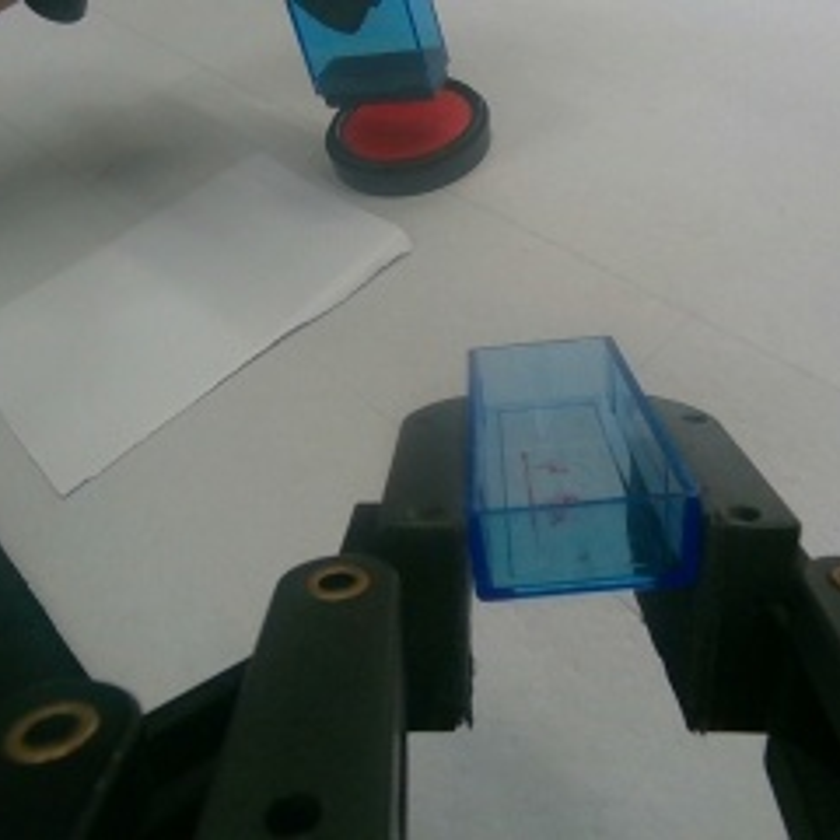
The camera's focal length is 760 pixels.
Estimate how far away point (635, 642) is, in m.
0.186
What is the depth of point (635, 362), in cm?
23.9
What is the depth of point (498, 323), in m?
0.257
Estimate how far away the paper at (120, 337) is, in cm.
28.4
